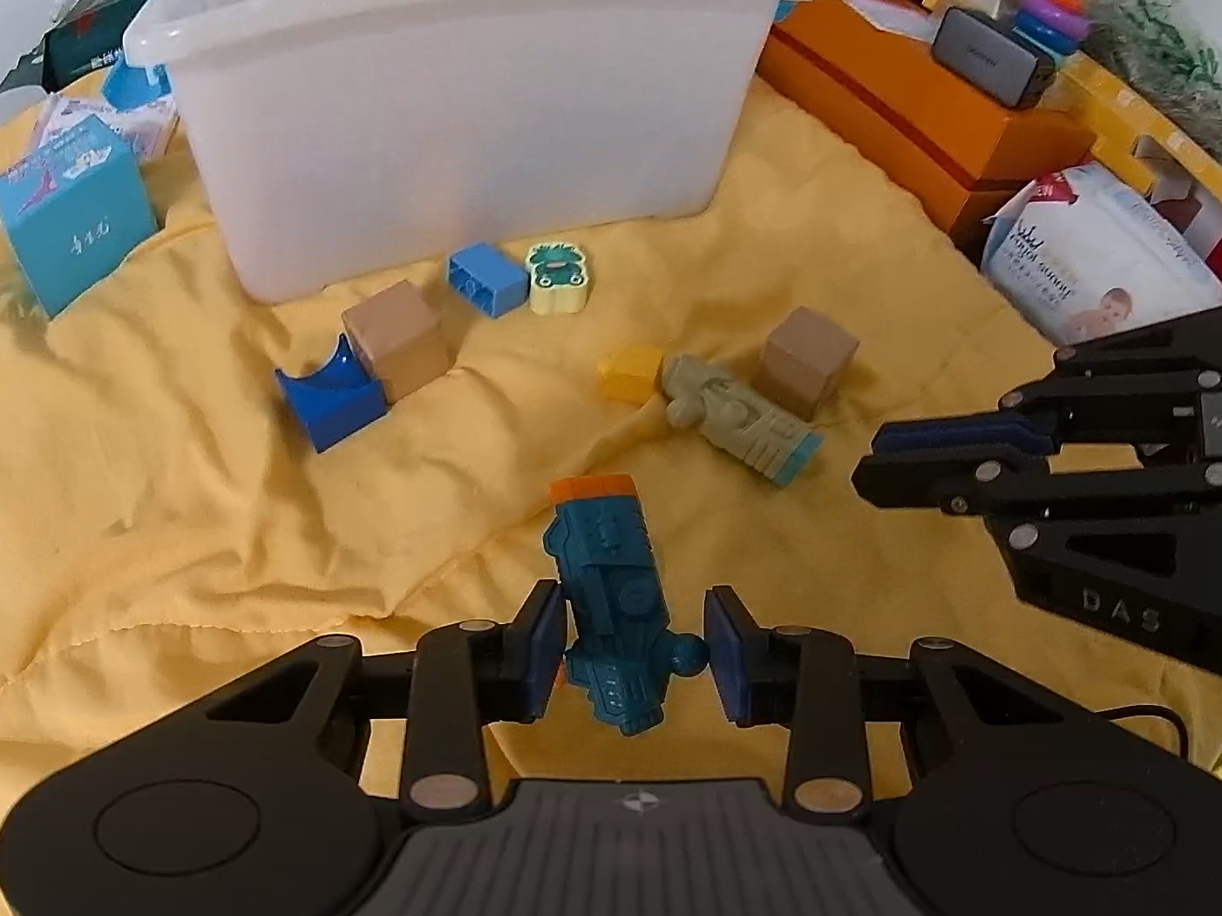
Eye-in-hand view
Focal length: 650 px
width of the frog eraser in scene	1 in
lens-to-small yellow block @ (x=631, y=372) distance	9 in
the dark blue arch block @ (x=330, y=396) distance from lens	8 in
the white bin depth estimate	9 in
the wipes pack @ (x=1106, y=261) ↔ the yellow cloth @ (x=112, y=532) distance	19 in
